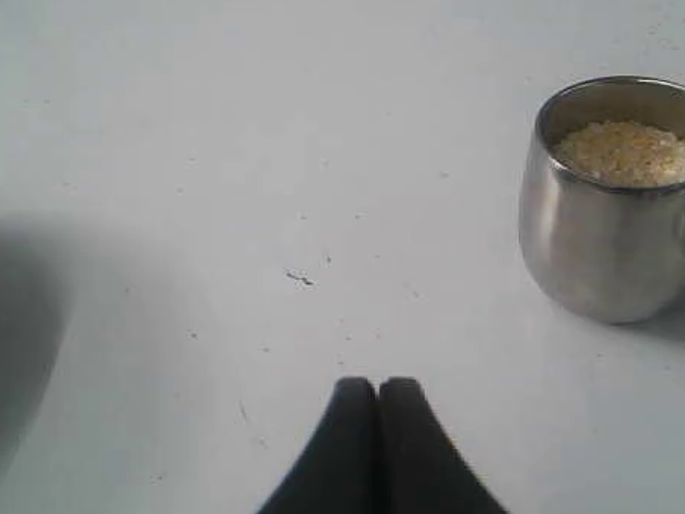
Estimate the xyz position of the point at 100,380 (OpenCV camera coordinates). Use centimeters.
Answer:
(-9.4, 4.8, 29.6)

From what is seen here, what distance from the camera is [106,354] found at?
30.6 cm

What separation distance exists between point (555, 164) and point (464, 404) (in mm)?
90

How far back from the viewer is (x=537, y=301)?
29.7 cm

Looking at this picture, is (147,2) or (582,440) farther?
(147,2)

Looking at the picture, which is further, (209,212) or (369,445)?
(209,212)

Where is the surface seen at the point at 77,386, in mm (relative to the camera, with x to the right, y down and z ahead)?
(-102, 50, 295)

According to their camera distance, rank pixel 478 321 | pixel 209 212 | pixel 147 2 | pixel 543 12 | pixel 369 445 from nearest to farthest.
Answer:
1. pixel 369 445
2. pixel 478 321
3. pixel 209 212
4. pixel 543 12
5. pixel 147 2

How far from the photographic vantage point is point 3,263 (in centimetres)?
35.6

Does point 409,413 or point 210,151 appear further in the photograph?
point 210,151

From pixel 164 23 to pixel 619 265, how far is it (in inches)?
15.67

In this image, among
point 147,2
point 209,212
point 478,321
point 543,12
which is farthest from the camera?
point 147,2

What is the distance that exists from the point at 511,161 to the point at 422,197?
5.1 cm

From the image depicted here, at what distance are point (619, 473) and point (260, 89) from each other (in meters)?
0.30

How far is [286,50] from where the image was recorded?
48.5cm

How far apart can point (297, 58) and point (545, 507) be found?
33.0cm

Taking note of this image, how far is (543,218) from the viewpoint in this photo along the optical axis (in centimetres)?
27.3

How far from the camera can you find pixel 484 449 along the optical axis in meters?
0.25

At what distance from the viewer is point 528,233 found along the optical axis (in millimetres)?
291

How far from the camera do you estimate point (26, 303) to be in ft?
1.10

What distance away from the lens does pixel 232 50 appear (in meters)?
0.49

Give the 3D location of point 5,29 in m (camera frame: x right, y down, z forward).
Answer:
(-0.251, -0.170, 0.563)

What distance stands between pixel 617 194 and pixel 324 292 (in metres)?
0.13
